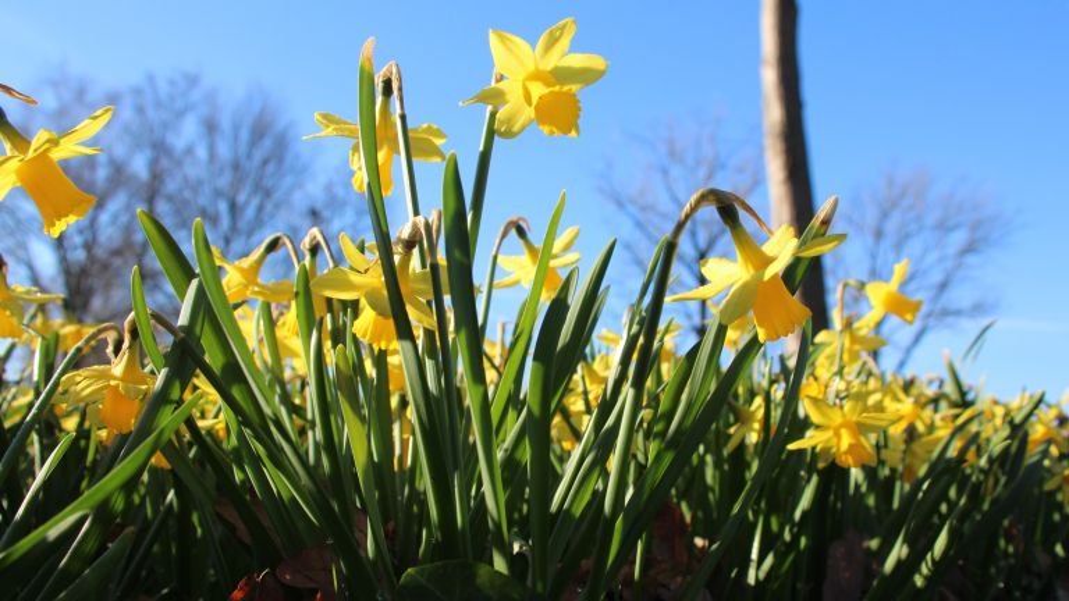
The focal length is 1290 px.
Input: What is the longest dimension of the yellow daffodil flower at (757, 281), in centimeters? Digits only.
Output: 6.1
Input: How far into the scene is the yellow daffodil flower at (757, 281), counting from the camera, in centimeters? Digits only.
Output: 42.2
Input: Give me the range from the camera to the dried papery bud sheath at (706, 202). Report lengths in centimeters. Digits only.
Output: 39.9
